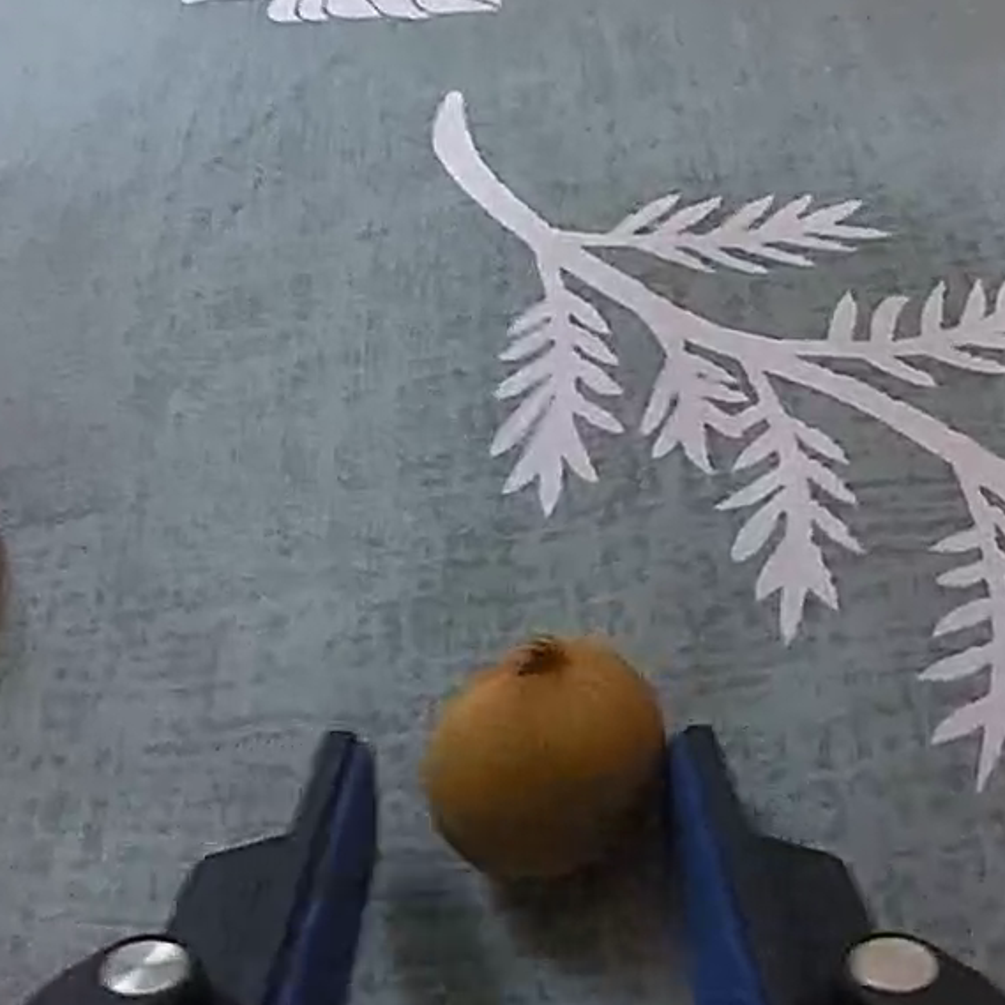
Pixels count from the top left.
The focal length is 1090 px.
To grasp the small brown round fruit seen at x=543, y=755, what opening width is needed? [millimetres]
29mm

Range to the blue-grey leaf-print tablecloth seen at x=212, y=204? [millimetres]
225mm

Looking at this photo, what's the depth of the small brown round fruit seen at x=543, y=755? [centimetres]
11.2cm

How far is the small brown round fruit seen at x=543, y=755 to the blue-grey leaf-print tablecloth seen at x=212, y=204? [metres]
0.160m

